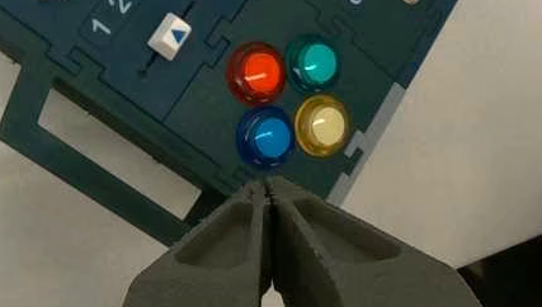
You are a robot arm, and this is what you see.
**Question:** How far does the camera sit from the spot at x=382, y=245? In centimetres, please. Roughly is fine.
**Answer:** 10 centimetres.

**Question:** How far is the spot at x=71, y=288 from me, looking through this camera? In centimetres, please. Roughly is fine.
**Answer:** 33 centimetres.

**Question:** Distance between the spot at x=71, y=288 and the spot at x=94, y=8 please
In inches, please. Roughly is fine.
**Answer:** 7 inches.

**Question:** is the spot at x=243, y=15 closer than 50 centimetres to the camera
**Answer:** Yes.

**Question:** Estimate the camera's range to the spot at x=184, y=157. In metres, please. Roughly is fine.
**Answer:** 0.27 metres.

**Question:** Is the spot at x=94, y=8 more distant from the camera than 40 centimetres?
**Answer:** No.

